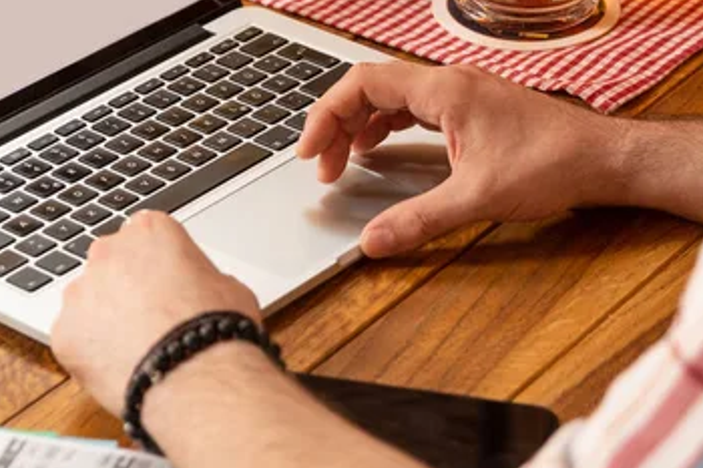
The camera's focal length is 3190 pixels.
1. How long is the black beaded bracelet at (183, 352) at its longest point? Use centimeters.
approximately 6.2 centimeters
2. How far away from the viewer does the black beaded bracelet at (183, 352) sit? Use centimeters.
approximately 130.9 centimeters
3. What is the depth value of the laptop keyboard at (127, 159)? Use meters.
approximately 1.489 meters
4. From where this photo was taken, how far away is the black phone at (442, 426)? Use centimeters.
approximately 132.8 centimeters
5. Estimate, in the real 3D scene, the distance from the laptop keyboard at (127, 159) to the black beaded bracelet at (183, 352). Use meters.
approximately 0.194 meters
